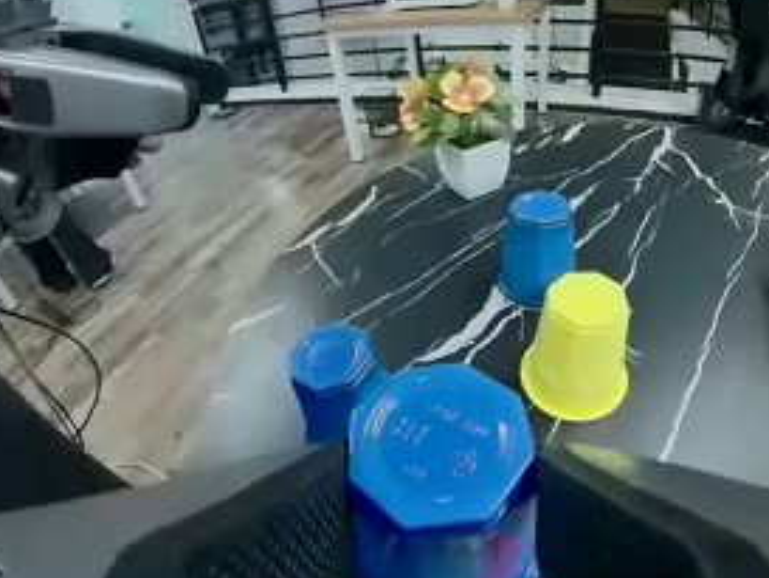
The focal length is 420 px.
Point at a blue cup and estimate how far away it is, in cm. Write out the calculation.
Pixel: (539, 221)
Edge pixels: (536, 193), (536, 305)
Apparent size = 305 - 193 = 112 px
True size ≈ 9.2 cm
Depth = focal length · true size / apparent size = 420 · 9.2 / 112 = 34.5 cm
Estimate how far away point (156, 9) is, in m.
3.16
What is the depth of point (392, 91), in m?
3.24
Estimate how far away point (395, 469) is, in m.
0.10
